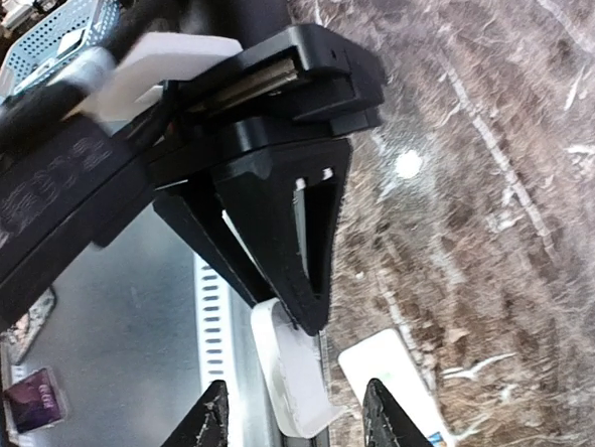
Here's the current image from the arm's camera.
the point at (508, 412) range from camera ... 0.25 meters.
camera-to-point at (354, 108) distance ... 0.11 meters.
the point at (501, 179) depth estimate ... 0.31 meters.
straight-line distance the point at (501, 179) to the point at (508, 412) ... 0.23 meters.
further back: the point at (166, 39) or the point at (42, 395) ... The point at (42, 395).
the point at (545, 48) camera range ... 0.33 meters.
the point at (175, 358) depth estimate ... 0.33 meters.
